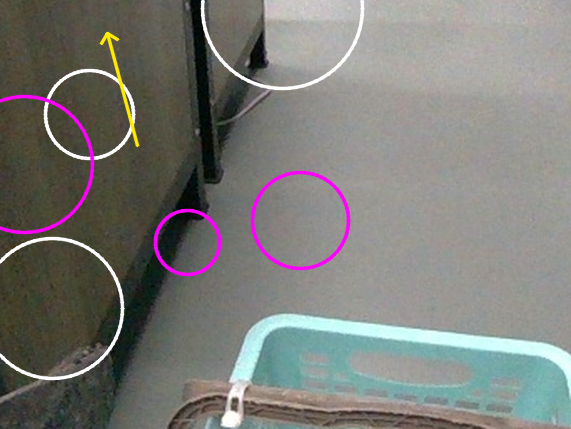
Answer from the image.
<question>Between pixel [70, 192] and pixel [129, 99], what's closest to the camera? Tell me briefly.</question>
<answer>I'd say pixel [70, 192].</answer>
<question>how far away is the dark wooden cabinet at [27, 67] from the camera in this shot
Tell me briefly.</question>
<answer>53.1 cm.</answer>
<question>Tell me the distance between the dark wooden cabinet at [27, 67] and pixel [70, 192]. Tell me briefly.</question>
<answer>Around 12.7 cm.</answer>
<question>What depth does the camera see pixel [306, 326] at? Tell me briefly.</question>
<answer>The depth is 58.6 cm.</answer>
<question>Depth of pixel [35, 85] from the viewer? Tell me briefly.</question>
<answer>Close to 54.4 cm.</answer>
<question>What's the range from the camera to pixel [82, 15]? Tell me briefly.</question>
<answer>63.7 cm.</answer>
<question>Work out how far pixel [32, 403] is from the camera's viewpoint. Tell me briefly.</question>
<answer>It's roughly 8.0 cm from the lens.</answer>
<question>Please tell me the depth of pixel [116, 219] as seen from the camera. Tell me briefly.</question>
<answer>Looks like 73.3 cm.</answer>
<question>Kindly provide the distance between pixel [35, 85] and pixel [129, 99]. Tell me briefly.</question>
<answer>~23.0 cm</answer>
